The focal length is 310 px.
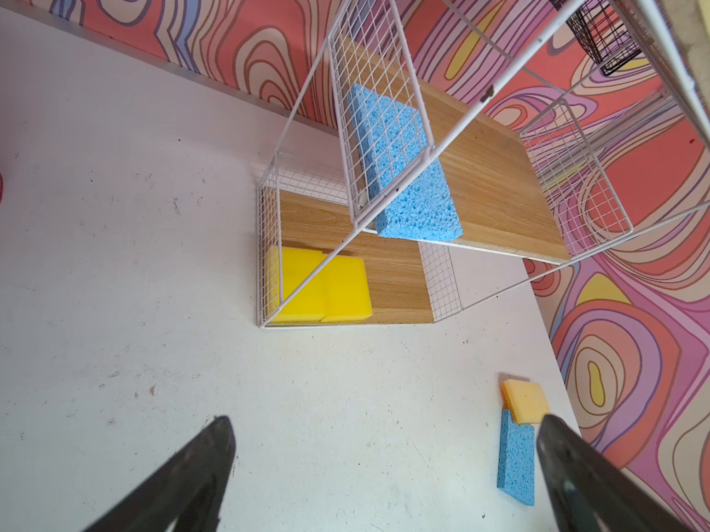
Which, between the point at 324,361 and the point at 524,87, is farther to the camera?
the point at 524,87

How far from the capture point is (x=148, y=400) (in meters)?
0.325

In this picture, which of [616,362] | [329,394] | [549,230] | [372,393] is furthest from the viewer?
[616,362]

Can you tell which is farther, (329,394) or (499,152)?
(329,394)

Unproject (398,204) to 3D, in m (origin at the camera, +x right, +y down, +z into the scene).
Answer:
(0.032, -0.040, 0.213)

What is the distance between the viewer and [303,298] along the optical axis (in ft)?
1.311

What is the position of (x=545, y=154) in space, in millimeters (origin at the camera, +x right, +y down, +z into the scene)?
(510, -279, 773)

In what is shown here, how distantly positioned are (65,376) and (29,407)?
0.027 meters

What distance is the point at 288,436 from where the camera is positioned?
371 millimetres

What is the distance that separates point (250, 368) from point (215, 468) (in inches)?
12.05

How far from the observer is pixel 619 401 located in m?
0.646

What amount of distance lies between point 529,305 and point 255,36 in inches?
30.37

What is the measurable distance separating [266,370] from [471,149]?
33.8 centimetres

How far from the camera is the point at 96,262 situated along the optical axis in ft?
1.135

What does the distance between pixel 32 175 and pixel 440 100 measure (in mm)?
430

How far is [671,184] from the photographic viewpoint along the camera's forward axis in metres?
0.599

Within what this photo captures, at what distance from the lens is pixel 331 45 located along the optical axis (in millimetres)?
285

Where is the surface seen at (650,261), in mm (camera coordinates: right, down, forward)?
(654, -9, 617)

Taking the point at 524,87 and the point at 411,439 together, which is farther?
the point at 524,87

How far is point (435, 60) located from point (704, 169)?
1.929 ft

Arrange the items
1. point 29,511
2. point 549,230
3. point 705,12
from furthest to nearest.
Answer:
point 549,230 → point 29,511 → point 705,12

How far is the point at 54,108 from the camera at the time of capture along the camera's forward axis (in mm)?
382

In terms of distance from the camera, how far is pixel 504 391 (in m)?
0.564
